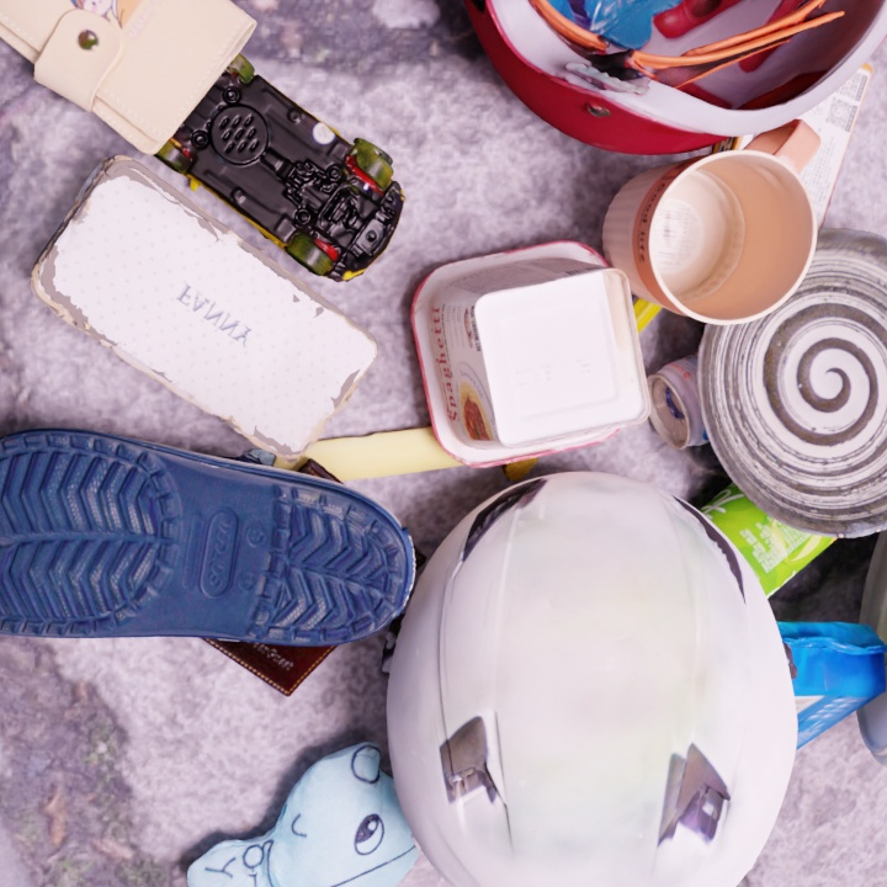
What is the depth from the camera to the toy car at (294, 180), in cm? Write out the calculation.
Edges: (198, 103), (389, 242)
Physical size across the line of sight ≈ 12.1 cm
Apparent size = sqrt((389 - 198)^2 + (242 - 103)^2) = 236 px
Focal length ≈ 1130 px
Distance = focal length * physical size / apparent size = 1130 * 12.1 / 236 = 57.9 cm
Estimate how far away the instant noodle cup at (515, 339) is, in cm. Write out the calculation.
Edges: (421, 374), (638, 332)
Physical size across the line of sight ≈ 11.6 cm
Apparent size = sqrt((638 - 421)^2 + (374 - 332)^2) = 221 px
Distance = focal length * physical size / apparent size = 1130 * 11.6 / 221 = 59.3 cm
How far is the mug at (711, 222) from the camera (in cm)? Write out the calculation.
Edges: (603, 224), (817, 224)
Physical size across the line of sight ≈ 11.2 cm
Apparent size = 817 - 603 = 214 px
Distance = focal length * physical size / apparent size = 1130 * 11.2 / 214 = 59.1 cm
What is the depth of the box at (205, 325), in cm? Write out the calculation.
Edges: (68, 215), (335, 413)
Physical size across the line of sight ≈ 17.3 cm
Apparent size = sqrt((335 - 68)^2 + (413 - 215)^2) = 332 px
Distance = focal length * physical size / apparent size = 1130 * 17.3 / 332 = 58.9 cm
